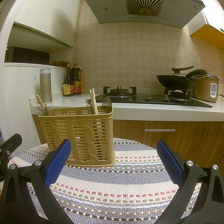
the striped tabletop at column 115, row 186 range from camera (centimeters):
19
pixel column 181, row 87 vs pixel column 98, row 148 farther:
pixel column 181, row 87
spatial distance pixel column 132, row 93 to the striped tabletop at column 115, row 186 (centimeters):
62
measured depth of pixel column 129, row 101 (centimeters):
50
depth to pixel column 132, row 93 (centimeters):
72
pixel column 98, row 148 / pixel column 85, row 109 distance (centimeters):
11
